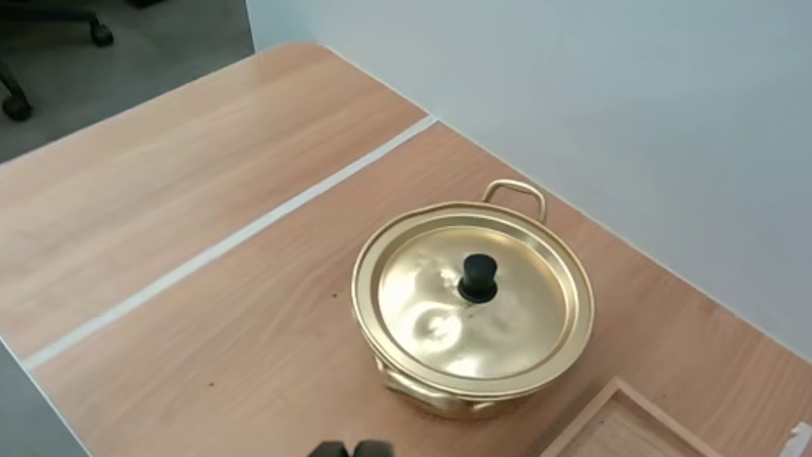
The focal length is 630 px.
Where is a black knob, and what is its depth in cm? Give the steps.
Location: (477, 283)
Opposite edges: (477, 254), (477, 303)
Span in pixels = 303 - 254 = 49 px
Real span: about 3.4 cm
Distance = focal length * real span / span in pixels = 630 * 3.4 / 49 = 43.7 cm
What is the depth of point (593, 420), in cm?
46.7
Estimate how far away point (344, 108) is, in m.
0.650
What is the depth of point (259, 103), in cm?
63.4
